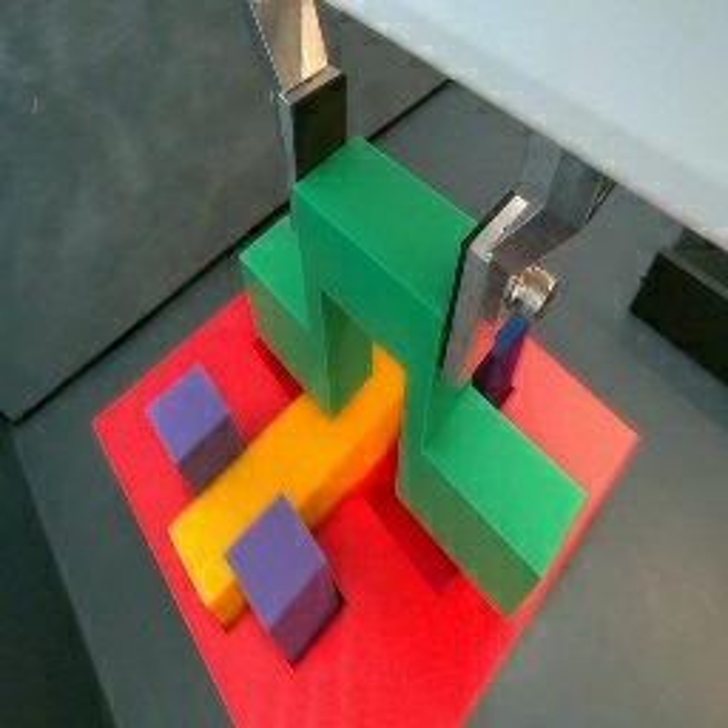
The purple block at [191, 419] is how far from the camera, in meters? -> approximately 0.206m
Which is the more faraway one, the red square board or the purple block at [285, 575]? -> the red square board
